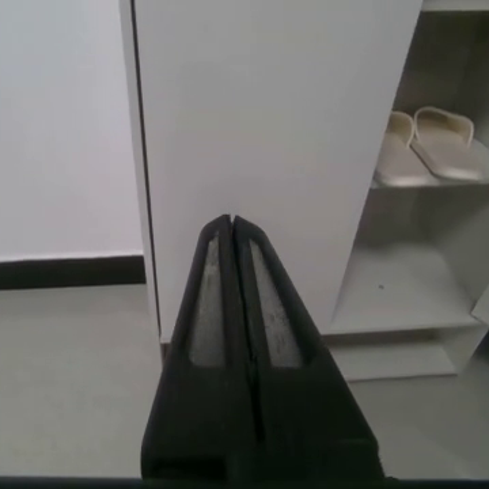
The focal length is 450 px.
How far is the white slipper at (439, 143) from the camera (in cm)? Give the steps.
Real size ≈ 6.8 cm
Edges: (412, 143), (470, 143)
Size in the image = 470 - 412 = 58 px
Depth = focal length · real size / size in the image = 450 · 6.8 / 58 = 52.8 cm
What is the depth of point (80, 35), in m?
0.528
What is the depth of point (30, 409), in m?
0.602
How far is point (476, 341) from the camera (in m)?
0.608
